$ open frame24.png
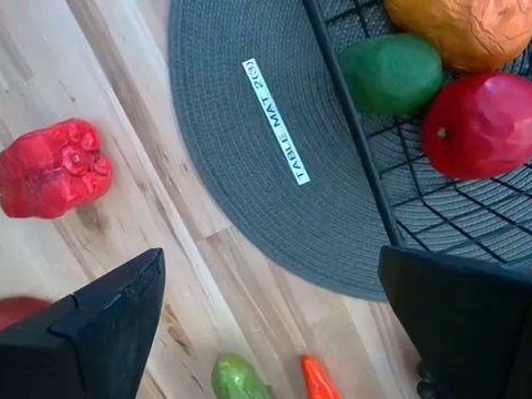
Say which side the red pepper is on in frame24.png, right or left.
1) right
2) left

2)

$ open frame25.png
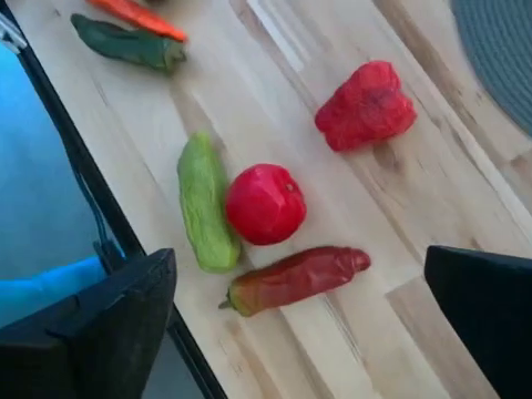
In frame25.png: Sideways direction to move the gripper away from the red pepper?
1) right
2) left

2)

